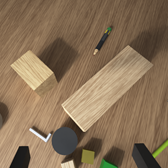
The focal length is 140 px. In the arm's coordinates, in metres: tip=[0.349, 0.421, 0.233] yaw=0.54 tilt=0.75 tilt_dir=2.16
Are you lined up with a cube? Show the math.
Cube: at (68, 163)
Spot straight below the gripper: (78, 138)
Error right in the image ≈ -0.021 m
Error up in the image ≈ -0.045 m
Image right, in the arm's axes = (cos(yaw), sin(yaw)) = (cos(0.54), sin(0.54)) = (0.858, 0.514)
Image up, in the arm's axes = (-sin(yaw), cos(yaw)) = (-0.514, 0.858)
Move = error right × image right + error up × image up = -0.021 × (0.858, 0.514) + (-0.045) × (-0.514, 0.858) = (0.005, -0.049) m
Goal = tip + move = (0.349, 0.421) + (0.005, -0.049) = (0.354, 0.372) m
Distance to move = √(0.005² + (-0.049)²) = 0.049 m
Lined up (within 0.02 m)? 0.049 ≥ 0.02, so no
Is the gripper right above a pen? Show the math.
Pen: at (162, 147)
Spot straight below the gripper: (78, 138)
Error right in the image ≈ 0.176 m
Error up in the image ≈ -0.020 m
Image right, in the arm's axes = (cos(yaw), sin(yaw)) = (cos(0.54), sin(0.54)) = (0.858, 0.514)
Image up, in the arm's axes = (-sin(yaw), cos(yaw)) = (-0.514, 0.858)
Move = error right × image right + error up × image up = 0.176 × (0.858, 0.514) + (-0.020) × (-0.514, 0.858) = (0.161, 0.073) m
Goal = tip + move = (0.349, 0.421) + (0.161, 0.073) = (0.510, 0.494) m
Distance to move = √(0.161² + 0.073²) = 0.177 m
Lined up (within 0.02 m)? 0.177 ≥ 0.02, so no
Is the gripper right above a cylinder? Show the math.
Cylinder: at (64, 140)
Spot straight below the gripper: (78, 138)
Error right in the image ≈ -0.028 m
Error up in the image ≈ -0.003 m
Image right, in the arm's axes = (cos(yaw), sin(yaw)) = (cos(0.54), sin(0.54)) = (0.858, 0.514)
Image up, in the arm's axes = (-sin(yaw), cos(yaw)) = (-0.514, 0.858)
Move = error right × image right + error up × image up = -0.028 × (0.858, 0.514) + (-0.003) × (-0.514, 0.858) = (-0.022, -0.017) m
Goal = tip + move = (0.349, 0.421) + (-0.022, -0.017) = (0.327, 0.404) m
Distance to move = √((-0.022)² + (-0.017)²) = 0.028 m
Lined up (within 0.02 m)? 0.028 ≥ 0.02, so no
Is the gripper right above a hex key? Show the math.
Hex key: at (41, 135)
Spot straight below the gripper: (78, 138)
Error right in the image ≈ -0.084 m
Error up in the image ≈ 0.007 m
Image right, in the arm's axes = (cos(yaw), sin(yaw)) = (cos(0.54), sin(0.54)) = (0.858, 0.514)
Image up, in the arm's axes = (-sin(yaw), cos(yaw)) = (-0.514, 0.858)
Move = error right × image right + error up × image up = -0.084 × (0.858, 0.514) + 0.007 × (-0.514, 0.858) = (-0.076, -0.037) m
Goal = tip + move = (0.349, 0.421) + (-0.076, -0.037) = (0.273, 0.384) m
Distance to move = √((-0.076)² + (-0.037)²) = 0.085 m
Lined up (within 0.02 m)? 0.085 ≥ 0.02, so no
